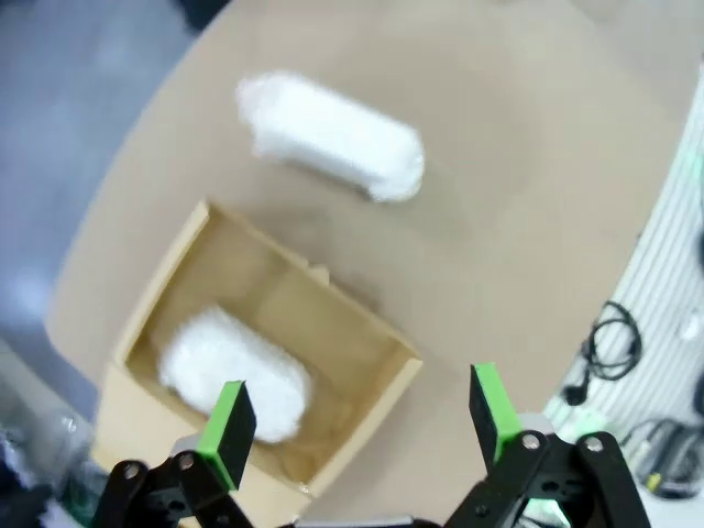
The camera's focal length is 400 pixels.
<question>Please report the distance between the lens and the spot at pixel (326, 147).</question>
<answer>33.7 cm.</answer>
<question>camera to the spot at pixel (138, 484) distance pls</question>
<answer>8.1 cm.</answer>
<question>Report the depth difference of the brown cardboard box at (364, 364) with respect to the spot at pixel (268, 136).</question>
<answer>8.7 cm.</answer>
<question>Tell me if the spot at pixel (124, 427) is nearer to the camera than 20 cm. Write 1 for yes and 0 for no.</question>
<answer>0</answer>
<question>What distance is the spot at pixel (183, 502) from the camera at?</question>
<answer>8.7 cm.</answer>
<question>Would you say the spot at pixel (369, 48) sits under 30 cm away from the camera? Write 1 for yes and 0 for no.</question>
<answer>0</answer>
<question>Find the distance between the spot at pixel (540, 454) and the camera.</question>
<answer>8.8 cm.</answer>
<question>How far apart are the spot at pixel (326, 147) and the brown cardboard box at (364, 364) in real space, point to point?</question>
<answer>23.5 cm.</answer>
